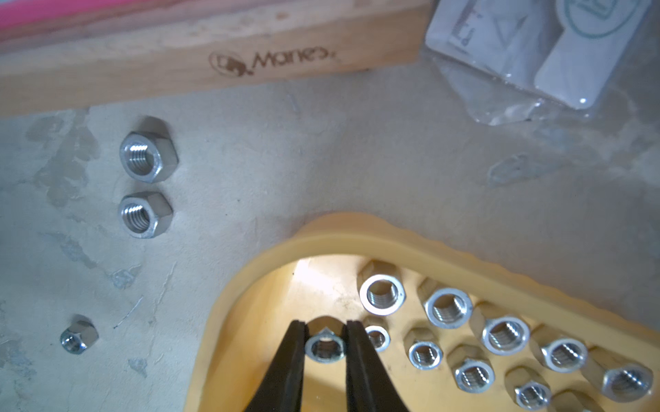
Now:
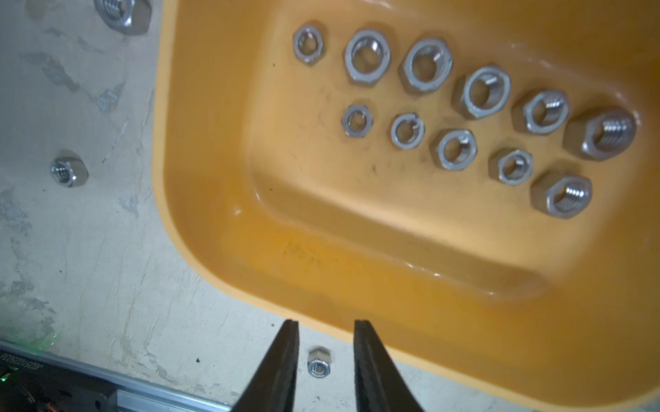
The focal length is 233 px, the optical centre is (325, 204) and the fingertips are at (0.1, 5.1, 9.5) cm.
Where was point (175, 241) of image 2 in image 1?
out of view
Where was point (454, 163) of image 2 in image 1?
[473, 388]
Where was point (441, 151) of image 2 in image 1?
[459, 375]
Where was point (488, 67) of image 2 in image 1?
[508, 322]
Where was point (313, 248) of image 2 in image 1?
out of view
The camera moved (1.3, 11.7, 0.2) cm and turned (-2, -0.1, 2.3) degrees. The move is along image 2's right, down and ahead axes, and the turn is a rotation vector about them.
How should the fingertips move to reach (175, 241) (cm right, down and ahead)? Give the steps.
In image 1: out of view, so can't triangulate
Depth ≈ 10.4 cm
Right of the camera = (x − centre x) × depth / focal length = (175 − 325) × 10.4 / 233 = -6.7 cm
Down from the camera = (y − centre y) × depth / focal length = (241 − 204) × 10.4 / 233 = 1.7 cm
Offset = (right, down, depth) − fingertips = (-6.7, 1.7, 10.4) − (0.1, 5.1, 9.5) = (-6.8, -3.4, 0.9) cm
If I closed now, would that point be between the fingertips? no
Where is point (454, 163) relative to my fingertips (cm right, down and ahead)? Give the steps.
In image 1: (473, 388)
Lens distortion: small
Without the rotation = (473, 388) rotated by (2, 0.1, -2.3) degrees = (477, 369)
Shift in y = 369 − 163 = 206 px
Pixels from centre = 369 − 204 = 165 px
Depth = (focal length × move down − pixels from centre × move ahead) / shift = (233 × 11.7 − 165 × 0.2) / 206 = (2726.1 − 33) / 206 = 2693.1 / 206 = 13.1 cm
Right of the camera = (x − centre x) × depth / focal length = (454 − 325) × 13.1 / 233 = 7.3 cm
Down from the camera = (y − centre y) × depth / focal length = (163 − 204) × 13.1 / 233 = -2.3 cm
Offset = (right, down, depth) − fingertips = (7.3, -2.3, 13.1) − (0.1, 5.1, 9.5) = (7.2, -7.4, 3.6) cm
If I closed now, would that point be between the fingertips? no
